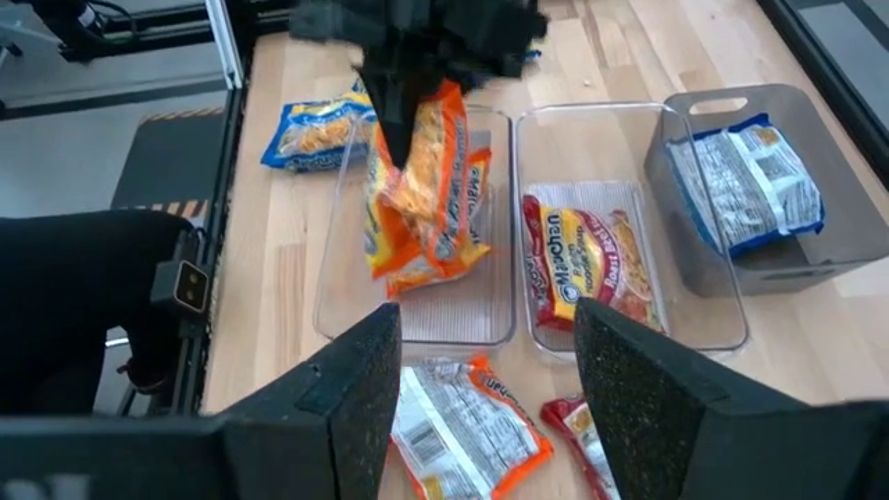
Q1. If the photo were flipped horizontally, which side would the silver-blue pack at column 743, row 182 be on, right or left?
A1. left

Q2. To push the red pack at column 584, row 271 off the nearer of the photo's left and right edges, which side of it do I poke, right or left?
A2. left

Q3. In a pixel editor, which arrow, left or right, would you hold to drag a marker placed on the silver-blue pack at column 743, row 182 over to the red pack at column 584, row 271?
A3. left

